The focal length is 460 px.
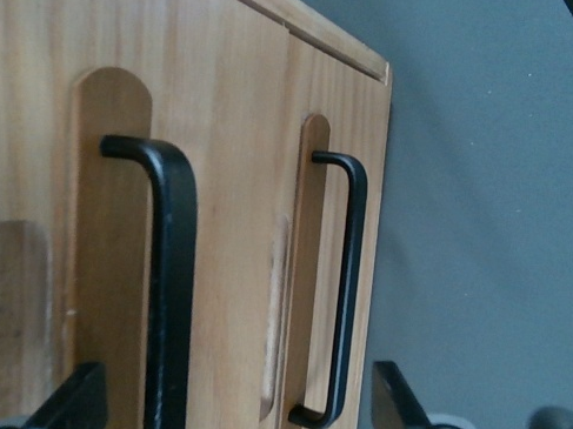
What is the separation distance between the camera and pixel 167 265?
4.93 inches

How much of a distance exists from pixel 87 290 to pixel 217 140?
0.083 meters

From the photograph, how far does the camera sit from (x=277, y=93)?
0.742ft

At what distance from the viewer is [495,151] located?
343mm

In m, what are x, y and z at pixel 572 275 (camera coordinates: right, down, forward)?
(0.198, 0.043, 0.323)

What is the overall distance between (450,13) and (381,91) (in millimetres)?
78

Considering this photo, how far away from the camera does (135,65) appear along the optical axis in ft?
0.484

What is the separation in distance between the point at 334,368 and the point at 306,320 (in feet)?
0.110

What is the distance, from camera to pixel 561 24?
1.037ft

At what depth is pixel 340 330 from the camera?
0.269 metres

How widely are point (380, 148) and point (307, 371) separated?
0.184m

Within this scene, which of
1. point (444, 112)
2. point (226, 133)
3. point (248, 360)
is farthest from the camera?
point (444, 112)

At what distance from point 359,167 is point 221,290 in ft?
0.348

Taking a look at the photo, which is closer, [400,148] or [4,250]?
[4,250]

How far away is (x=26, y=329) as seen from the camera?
0.130 meters

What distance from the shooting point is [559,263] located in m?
0.327

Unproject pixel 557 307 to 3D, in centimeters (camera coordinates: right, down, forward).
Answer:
(19.1, 6.6, 32.9)

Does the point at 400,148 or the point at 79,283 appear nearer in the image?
the point at 79,283

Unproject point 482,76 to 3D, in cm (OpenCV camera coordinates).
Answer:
(14.6, -10.3, 34.5)

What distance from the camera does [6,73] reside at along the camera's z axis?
113mm

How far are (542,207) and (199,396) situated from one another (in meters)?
0.270

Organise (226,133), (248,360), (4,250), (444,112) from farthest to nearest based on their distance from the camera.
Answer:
(444,112), (248,360), (226,133), (4,250)
